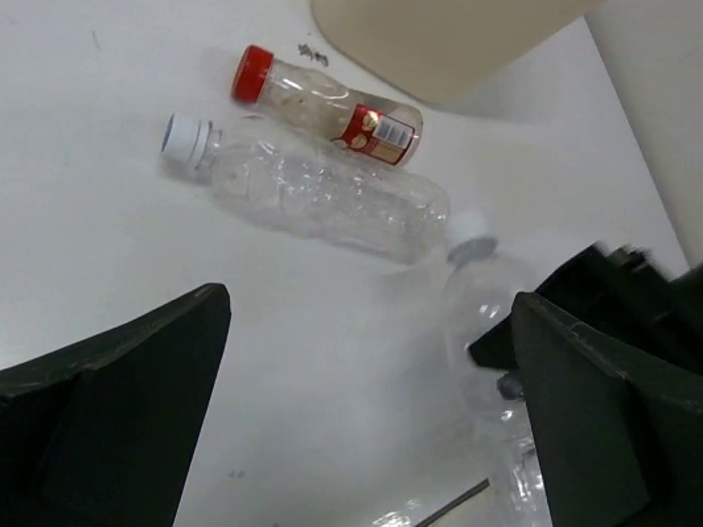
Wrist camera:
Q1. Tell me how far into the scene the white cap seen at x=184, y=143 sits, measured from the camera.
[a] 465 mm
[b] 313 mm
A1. b

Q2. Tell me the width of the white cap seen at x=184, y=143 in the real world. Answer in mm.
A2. 23 mm

